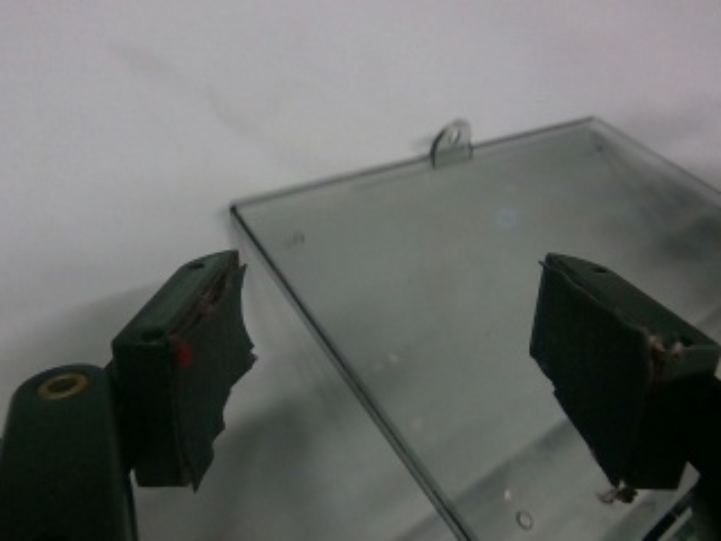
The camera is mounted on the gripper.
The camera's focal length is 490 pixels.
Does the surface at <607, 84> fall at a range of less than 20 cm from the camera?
No.
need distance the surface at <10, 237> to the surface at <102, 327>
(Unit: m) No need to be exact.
0.03 m.
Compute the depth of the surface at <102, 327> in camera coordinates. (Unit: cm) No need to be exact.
12 cm.
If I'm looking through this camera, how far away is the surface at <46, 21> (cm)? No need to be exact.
16 cm.
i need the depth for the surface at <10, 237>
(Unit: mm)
121 mm.
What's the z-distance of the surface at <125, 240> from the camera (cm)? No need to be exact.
13 cm.
